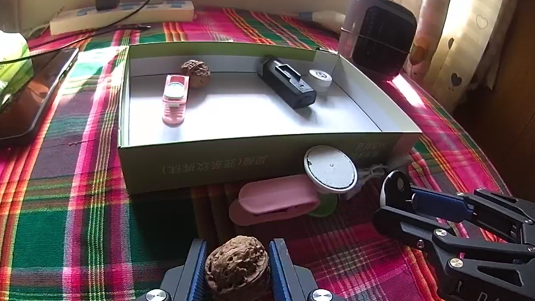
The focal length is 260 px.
Query: Compared with 0.01 meters, is the pink case at 288,197 wider?
Result: yes
Query: the spot where the green box at 169,155 is: what camera-relative move (left/right, up/down, forward/back) gets the pink case at 288,197 there?
Result: left: 0.059 meters, up: 0.021 meters and back: 0.006 meters
